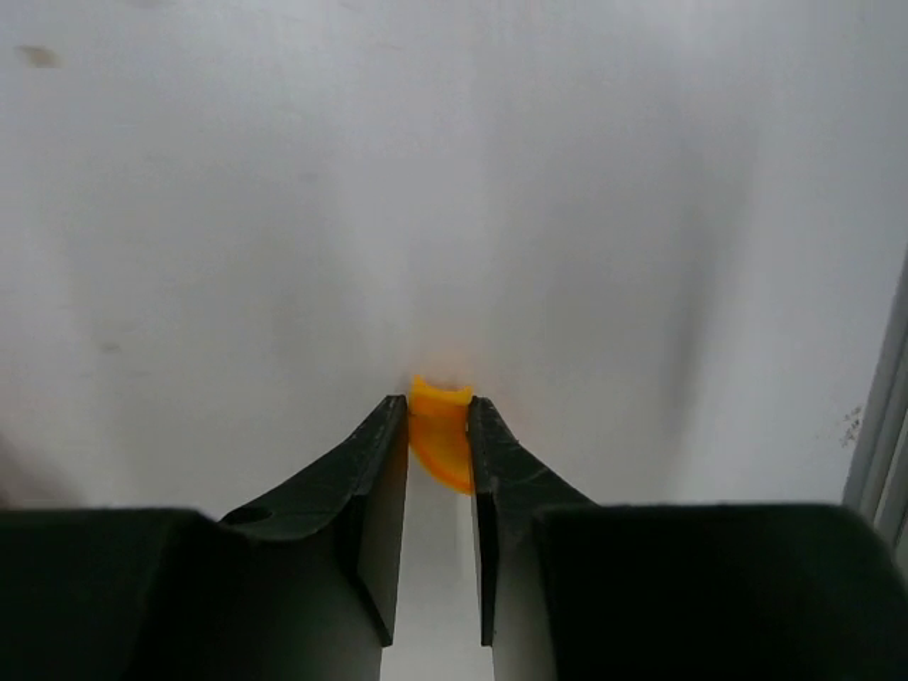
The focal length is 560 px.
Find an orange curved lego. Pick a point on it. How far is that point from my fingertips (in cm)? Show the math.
Where the fingertips would meet: pixel (436, 409), depth ≈ 14.9 cm
Orange curved lego: pixel (440, 443), depth ≈ 15.4 cm
Ahead = object depth − fingertip depth = 15.4 − 14.9 = 0.5 cm
Right of the fingertips ≈ 0.1 cm
Down from the fingertips ≈ 1.0 cm
Distance = √(ahead² + right² + down²) = √(0.5² + 0.1² + 1.0²) = 1.1 cm
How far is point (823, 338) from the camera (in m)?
0.155
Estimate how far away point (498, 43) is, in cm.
12.2
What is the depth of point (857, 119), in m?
0.131
